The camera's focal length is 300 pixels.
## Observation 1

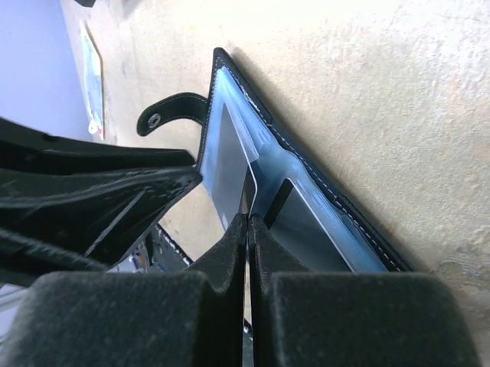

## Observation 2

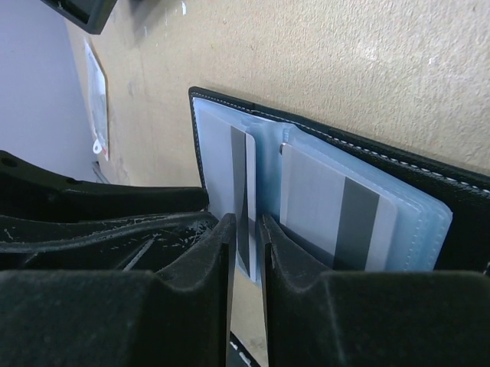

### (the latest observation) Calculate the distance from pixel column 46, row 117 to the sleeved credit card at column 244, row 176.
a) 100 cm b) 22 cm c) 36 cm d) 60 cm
d

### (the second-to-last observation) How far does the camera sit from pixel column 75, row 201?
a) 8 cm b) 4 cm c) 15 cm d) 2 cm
c

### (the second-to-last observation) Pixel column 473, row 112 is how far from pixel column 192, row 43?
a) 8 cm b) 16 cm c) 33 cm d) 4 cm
b

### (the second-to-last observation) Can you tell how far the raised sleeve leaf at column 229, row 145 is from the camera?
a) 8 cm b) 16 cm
b

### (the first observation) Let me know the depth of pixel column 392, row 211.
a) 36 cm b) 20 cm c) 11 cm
c

